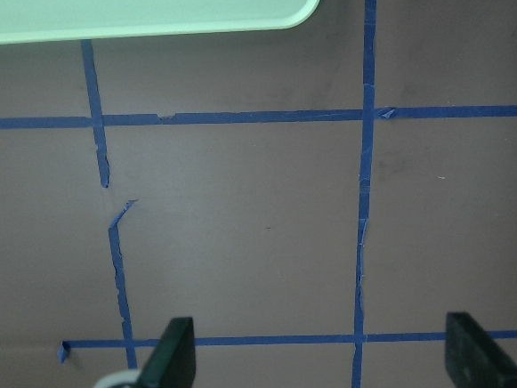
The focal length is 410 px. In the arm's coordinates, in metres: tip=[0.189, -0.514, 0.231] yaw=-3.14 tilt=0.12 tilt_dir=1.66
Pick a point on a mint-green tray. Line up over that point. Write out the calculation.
Mint-green tray: pixel (52, 0)
Going straight down, the gripper lands at: (298, 182)
Error right in the image ≈ -0.203 m
Error up in the image ≈ 0.163 m
Image right, in the arm's axes = (cos(yaw), sin(yaw)) = (cos(-3.14), sin(-3.14)) = (-1.000, -0.002)
Image up, in the arm's axes = (-sin(yaw), cos(yaw)) = (0.002, -1.000)
Move = error right × image right + error up × image up = -0.203 × (-1.000, -0.002) + 0.163 × (0.002, -1.000) = (0.203, -0.163) m
Target = tip + move = (0.189, -0.514) + (0.203, -0.163) = (0.392, -0.677) m
Distance to move = √(0.203² + (-0.163)²) = 0.260 m
Lined up already (within 0.02 m)? 0.260 ≥ 0.02, so no
